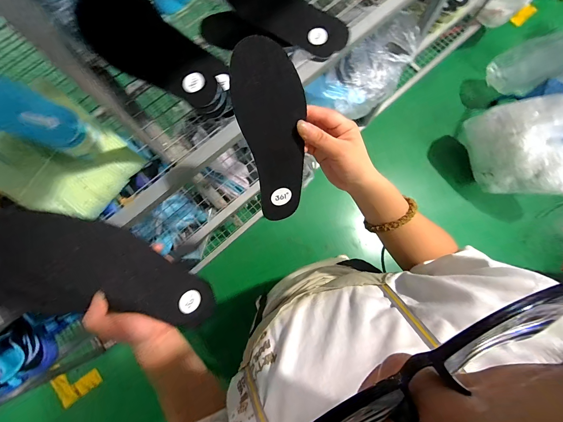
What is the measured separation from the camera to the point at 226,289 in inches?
52.53

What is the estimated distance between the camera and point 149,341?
0.320 m

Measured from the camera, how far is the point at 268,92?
10.17 inches

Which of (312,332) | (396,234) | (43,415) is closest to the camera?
(312,332)

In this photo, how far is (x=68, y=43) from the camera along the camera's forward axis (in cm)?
41.2

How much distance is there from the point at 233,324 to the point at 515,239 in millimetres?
1467

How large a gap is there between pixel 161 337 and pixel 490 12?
1.834 metres

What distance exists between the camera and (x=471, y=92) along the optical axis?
145.4 cm

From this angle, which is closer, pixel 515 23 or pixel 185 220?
pixel 185 220

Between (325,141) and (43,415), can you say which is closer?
(325,141)

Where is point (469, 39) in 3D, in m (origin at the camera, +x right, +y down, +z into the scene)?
(0.958, -0.871, 1.368)

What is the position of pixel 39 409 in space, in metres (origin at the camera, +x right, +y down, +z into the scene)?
(-0.969, 0.794, 1.075)

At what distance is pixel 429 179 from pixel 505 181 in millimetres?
319

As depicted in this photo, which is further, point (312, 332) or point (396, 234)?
point (396, 234)

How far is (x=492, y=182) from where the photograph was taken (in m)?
1.252

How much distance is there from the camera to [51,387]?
3.747 ft

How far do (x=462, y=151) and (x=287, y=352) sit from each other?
58.34 inches

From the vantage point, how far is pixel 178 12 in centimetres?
48.7

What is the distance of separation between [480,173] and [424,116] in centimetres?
40.3

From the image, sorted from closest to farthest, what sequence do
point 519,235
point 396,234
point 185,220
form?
point 396,234, point 185,220, point 519,235

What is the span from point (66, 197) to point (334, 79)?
2.309 ft

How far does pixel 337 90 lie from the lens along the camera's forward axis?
79.2 centimetres

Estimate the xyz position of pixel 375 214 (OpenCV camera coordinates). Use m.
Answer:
(0.125, 0.005, 0.358)
